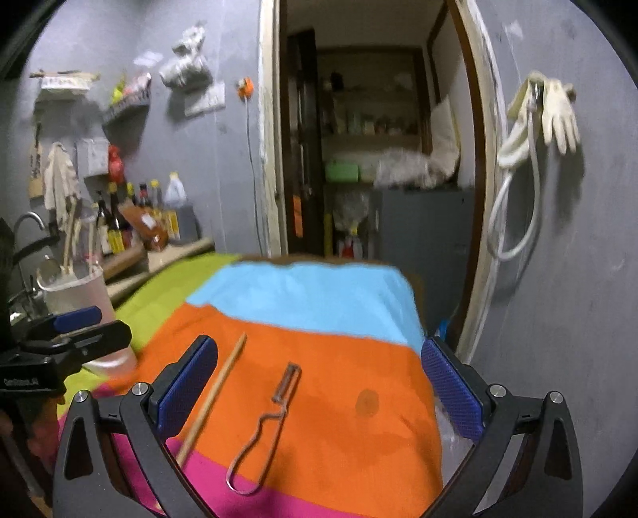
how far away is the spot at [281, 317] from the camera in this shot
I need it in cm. roughly 32.6cm
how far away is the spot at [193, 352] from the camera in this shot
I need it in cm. roughly 8.9cm
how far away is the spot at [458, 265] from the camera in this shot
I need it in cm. roughly 104.9cm
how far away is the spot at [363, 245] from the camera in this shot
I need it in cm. roughly 170.9cm
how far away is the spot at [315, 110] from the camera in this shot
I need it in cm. roughly 131.7cm
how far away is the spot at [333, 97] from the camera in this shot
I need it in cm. roughly 163.5cm
